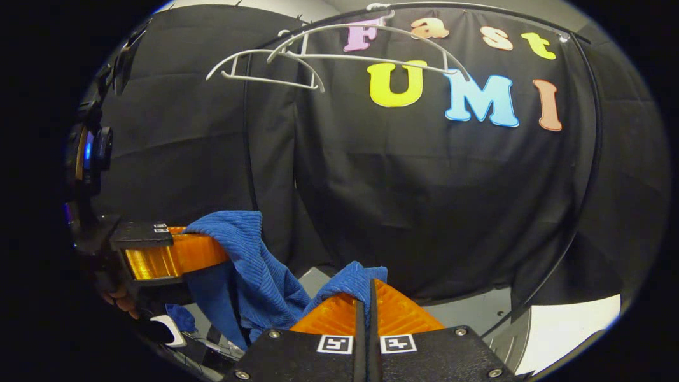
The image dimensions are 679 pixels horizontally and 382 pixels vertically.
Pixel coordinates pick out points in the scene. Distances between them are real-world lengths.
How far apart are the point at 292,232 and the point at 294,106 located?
795 millimetres

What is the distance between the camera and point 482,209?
707 mm

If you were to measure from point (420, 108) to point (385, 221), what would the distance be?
582 millimetres

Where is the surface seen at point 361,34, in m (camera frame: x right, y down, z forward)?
(0.086, -1.036, 0.856)

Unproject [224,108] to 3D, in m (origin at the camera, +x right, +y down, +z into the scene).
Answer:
(-0.544, -0.419, 0.765)

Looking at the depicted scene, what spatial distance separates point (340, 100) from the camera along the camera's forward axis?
950 mm

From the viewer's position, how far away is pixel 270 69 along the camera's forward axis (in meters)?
0.952

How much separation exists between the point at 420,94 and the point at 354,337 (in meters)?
0.948

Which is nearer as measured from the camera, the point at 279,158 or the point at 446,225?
the point at 446,225

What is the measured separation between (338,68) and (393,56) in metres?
0.320

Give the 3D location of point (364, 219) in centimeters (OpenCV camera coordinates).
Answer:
(11.0, 14.8, 90.6)

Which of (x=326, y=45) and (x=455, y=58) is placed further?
(x=326, y=45)

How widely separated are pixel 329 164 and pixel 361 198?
0.237 m

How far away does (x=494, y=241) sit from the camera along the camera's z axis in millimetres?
727

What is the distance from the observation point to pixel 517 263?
71.6 cm

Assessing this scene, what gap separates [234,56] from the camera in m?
0.292

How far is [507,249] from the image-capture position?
28.43 inches

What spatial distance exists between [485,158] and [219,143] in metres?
1.132

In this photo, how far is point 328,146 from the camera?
96.1 centimetres

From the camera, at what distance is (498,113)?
23.97 inches

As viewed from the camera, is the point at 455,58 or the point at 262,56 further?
the point at 262,56
